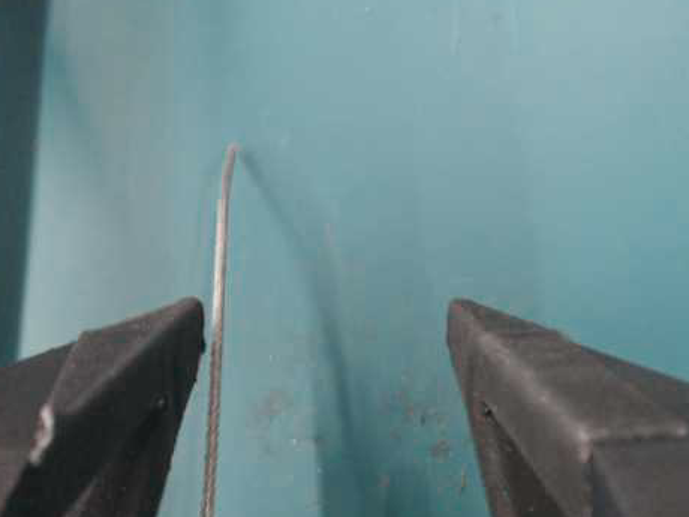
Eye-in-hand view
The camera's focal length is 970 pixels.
What's the depth of pixel [498, 421] in this frame (millimeters)?
127

What's the z-distance of pixel [6, 218] from the camera (millimeters)?
216

Where along the depth axis is pixel [232, 15], counting from the camera (millimeters)?
233

Between pixel [95, 366] and pixel [199, 116], which is nearer the lens?
pixel [95, 366]

Let me know the depth of pixel [90, 457]. Measure in millimeters.
103

